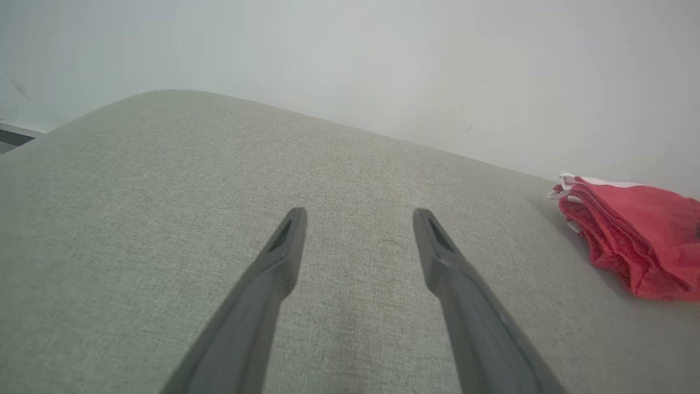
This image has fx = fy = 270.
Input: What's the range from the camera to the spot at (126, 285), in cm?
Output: 15.0 cm
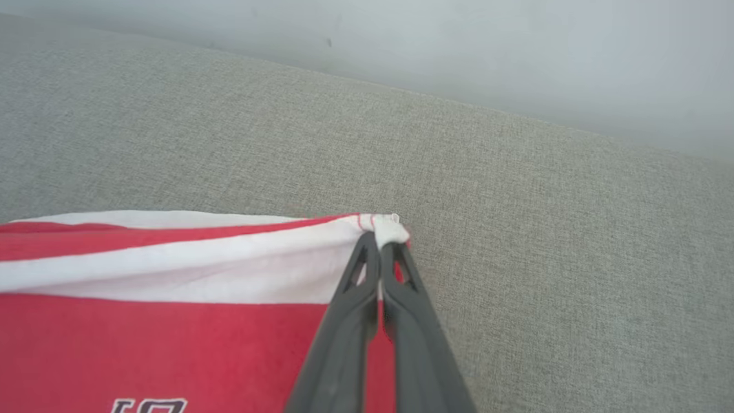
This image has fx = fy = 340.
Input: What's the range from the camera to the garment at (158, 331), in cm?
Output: 16.2 cm
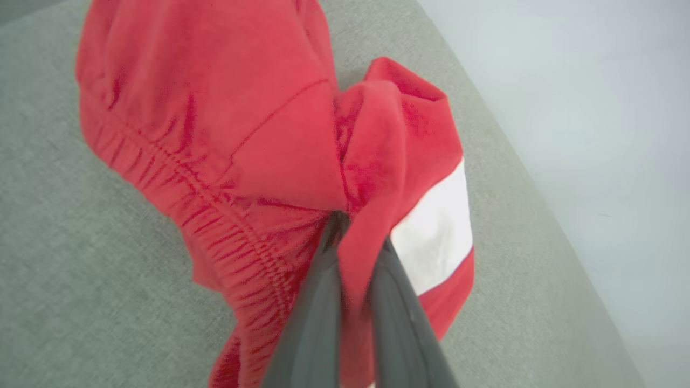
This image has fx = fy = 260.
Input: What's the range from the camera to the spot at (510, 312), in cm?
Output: 24.4 cm
